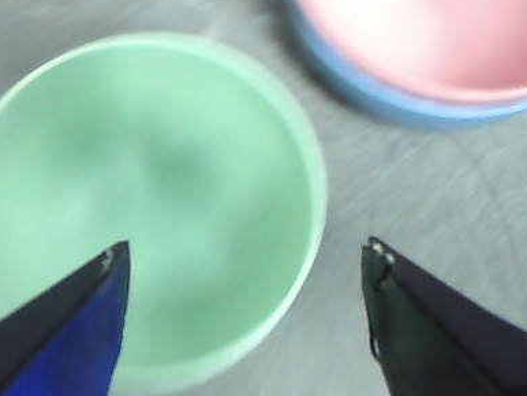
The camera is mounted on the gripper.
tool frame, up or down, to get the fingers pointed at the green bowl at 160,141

Down.

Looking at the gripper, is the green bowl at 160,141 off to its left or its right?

left

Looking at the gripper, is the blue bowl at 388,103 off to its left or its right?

right

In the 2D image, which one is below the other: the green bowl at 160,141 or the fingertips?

The fingertips.

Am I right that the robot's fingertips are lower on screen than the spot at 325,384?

No.

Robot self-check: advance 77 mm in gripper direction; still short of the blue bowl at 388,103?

yes

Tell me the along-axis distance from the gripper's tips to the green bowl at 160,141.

Approximately 19.2 cm.

